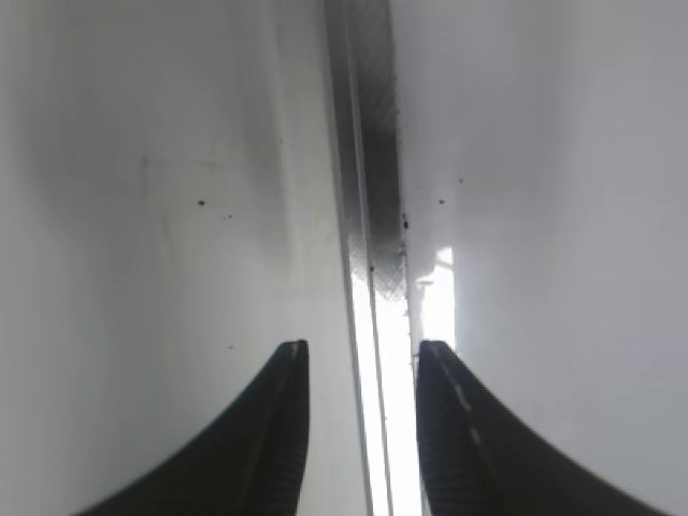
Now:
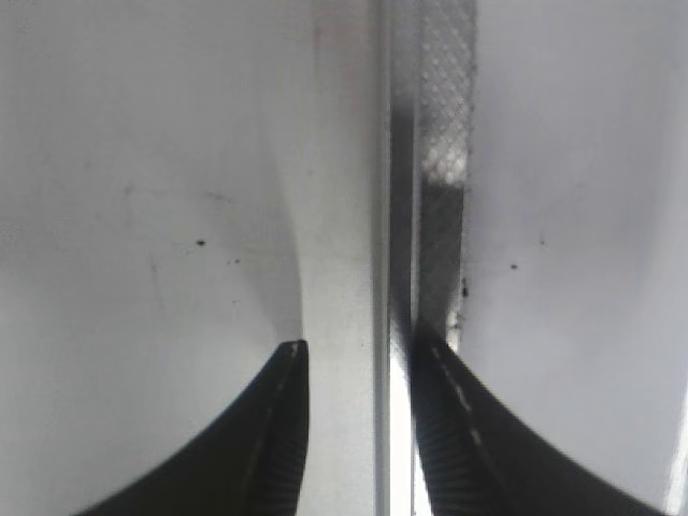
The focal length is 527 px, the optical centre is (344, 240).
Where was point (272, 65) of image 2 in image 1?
[247, 59]
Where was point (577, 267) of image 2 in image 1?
[498, 205]
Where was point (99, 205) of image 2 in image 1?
[121, 177]
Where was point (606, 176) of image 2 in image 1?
[512, 130]
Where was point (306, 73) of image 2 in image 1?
[273, 64]
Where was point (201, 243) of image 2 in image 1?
[201, 203]
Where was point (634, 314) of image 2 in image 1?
[550, 242]
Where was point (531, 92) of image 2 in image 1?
[445, 67]
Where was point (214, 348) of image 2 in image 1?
[216, 291]
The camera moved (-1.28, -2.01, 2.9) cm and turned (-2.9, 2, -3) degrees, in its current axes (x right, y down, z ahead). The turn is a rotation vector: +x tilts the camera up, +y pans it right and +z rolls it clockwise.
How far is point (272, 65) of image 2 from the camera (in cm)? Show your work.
Same point in image 1: (247, 59)
Lens distortion: small
Without the rotation = (247, 59) rotated by (2.9, -2, 3) degrees = (236, 22)
Disparity in y = 22 - 65 = -43 px
Pixels from centre = 22 - 240 = -218 px
Depth = (focal length * move down - pixels from centre * move ahead) / disparity = (527 * (-2.01) - (-218) * 2.9) / (-43) = (-1059.27 - (-632.2)) / (-43) = -427.07 / (-43) = 9.9 cm
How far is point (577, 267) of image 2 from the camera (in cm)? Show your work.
Same point in image 1: (498, 205)
Lens distortion: small
Without the rotation = (498, 205) rotated by (2.9, -2, 3) degrees = (481, 186)
Disparity in x = 481 - 577 = -96 px
Pixels from centre = 481 - 344 = 137 px
Depth = (focal length * move right - pixels from centre * move ahead) / disparity = (527 * (-1.28) - 137 * 2.9) / (-96) = (-674.56 - 397.3) / (-96) = -1071.86 / (-96) = 11.2 cm
